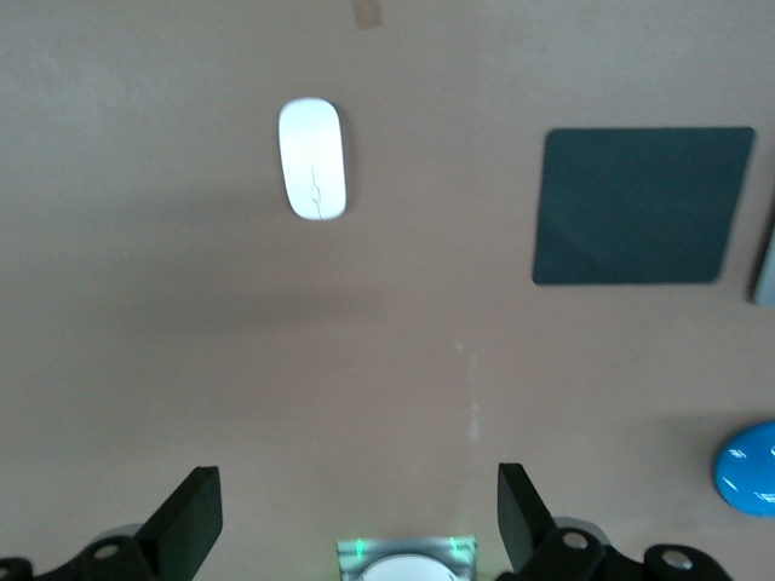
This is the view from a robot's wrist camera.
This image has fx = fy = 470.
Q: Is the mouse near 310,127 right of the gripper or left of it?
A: Left, I think.
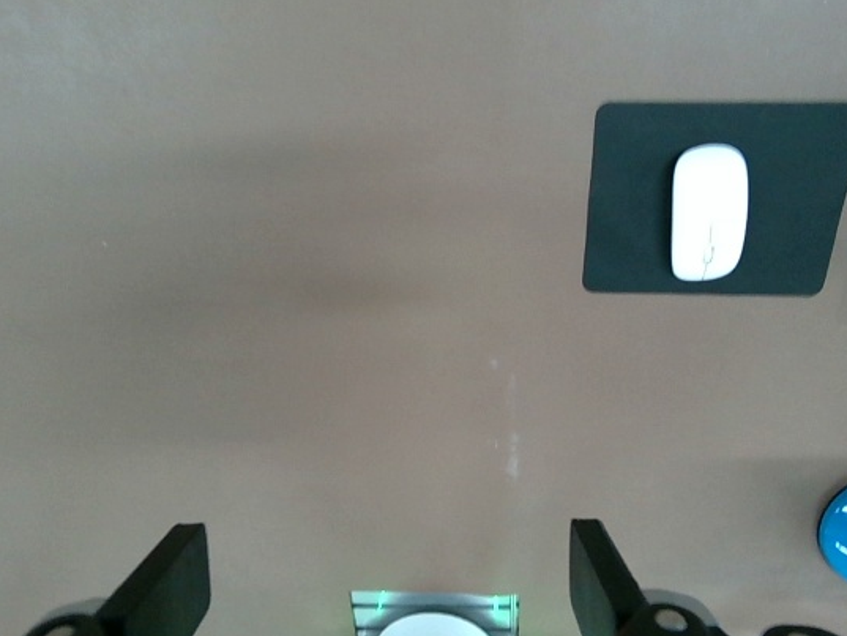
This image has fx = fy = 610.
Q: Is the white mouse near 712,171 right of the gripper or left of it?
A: Right, I think.
